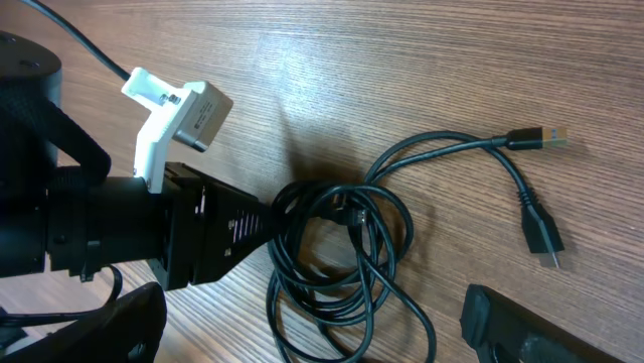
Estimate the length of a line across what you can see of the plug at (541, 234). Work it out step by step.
Physical size ≈ 4.8 cm
Opposite edges: (527, 190), (550, 259)
Size in pixels = √((550 − 527)² + (259 − 190)²) = 73 px
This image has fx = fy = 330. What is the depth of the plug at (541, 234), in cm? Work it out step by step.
Depth = focal length × physical size / size in pixels = 330 × 4.8 / 73 = 21.7 cm
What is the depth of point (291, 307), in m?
0.30
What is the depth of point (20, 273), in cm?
17.2
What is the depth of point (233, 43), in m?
0.34
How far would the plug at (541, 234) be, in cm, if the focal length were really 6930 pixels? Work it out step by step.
Depth = focal length × physical size / size in pixels = 6930 × 4.8 / 73 = 455.7 cm
